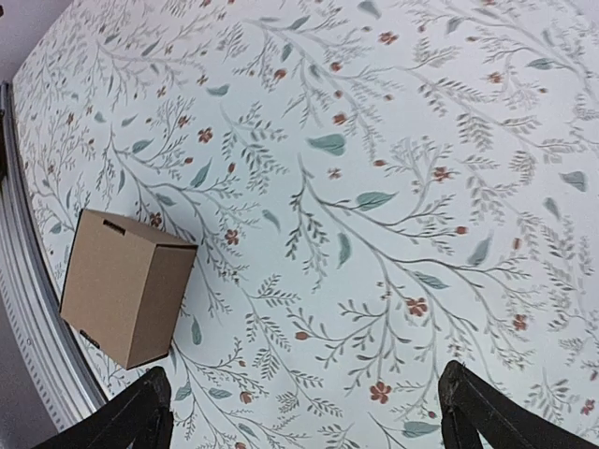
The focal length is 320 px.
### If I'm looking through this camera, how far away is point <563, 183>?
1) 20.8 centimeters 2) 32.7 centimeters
1)

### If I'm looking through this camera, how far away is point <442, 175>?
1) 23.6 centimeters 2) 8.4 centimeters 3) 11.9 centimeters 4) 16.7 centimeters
1)

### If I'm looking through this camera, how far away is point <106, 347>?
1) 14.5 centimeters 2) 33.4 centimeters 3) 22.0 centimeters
3)

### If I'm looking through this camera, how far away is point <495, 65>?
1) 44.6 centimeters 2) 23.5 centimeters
2)

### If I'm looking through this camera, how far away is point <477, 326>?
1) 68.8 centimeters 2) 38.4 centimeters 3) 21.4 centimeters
3)

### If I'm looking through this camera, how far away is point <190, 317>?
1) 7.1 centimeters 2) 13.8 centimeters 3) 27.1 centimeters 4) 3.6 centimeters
3)

